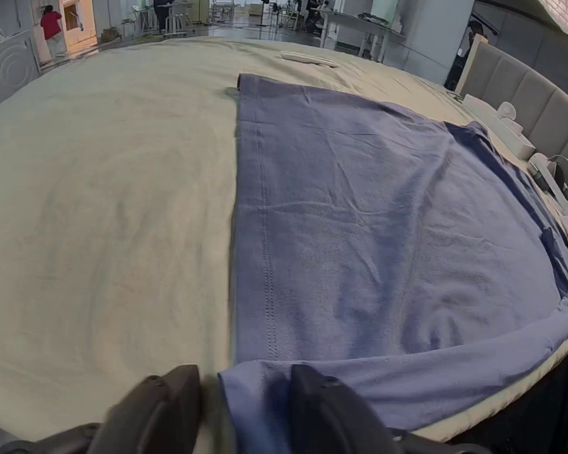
Q1. Guess how far point (299, 183) is from the lens. Report lengths in millimetres. Roughly is fine.
A1. 200 mm.

Q2. Find the distance between point (303, 330) and the camera. Report lengths in millimetres. Roughly is fine.
A2. 125 mm.

Q3. Is distance camera to point (170, 58) smaller than 700 mm? (Y/N)
A3. Y.

